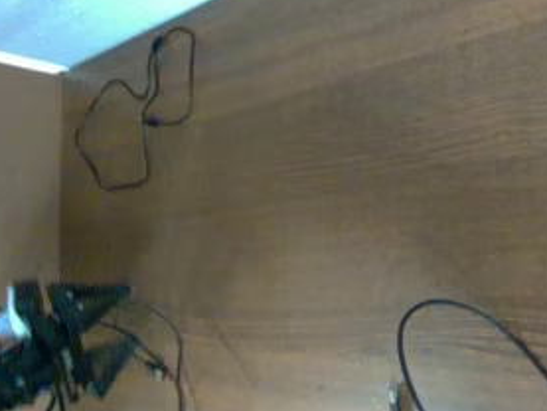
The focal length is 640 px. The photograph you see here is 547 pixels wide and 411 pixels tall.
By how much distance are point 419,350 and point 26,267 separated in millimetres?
708

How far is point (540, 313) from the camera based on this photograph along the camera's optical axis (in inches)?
18.53

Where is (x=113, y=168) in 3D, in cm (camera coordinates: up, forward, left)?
(5.1, 98.7, 22.4)

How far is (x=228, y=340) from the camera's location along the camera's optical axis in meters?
0.760

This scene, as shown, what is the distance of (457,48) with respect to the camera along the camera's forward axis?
1.799 ft

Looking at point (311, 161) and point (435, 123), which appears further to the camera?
point (311, 161)

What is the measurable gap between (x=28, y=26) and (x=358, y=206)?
22.37 inches

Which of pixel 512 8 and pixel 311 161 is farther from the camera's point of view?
pixel 311 161

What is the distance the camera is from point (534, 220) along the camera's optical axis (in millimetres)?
480

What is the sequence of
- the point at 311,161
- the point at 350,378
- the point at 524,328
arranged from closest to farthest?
the point at 524,328, the point at 350,378, the point at 311,161

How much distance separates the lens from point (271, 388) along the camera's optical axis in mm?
699

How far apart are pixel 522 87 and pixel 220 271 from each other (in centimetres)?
42.4

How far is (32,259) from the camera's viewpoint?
1.066 metres

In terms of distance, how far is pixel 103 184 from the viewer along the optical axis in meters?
1.004

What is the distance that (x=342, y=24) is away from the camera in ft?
2.151

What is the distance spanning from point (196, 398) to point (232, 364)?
82 millimetres

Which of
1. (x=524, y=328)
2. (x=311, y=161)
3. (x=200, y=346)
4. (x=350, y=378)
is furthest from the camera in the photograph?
(x=200, y=346)

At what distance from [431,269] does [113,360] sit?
0.409m

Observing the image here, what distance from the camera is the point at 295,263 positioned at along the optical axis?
68.4 centimetres

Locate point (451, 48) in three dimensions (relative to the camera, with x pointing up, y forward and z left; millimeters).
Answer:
(139, 552, -156)

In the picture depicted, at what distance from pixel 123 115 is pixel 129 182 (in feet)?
0.325

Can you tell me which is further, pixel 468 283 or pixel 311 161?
pixel 311 161

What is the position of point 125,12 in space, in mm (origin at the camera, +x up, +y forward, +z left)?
(247, 885, 185)
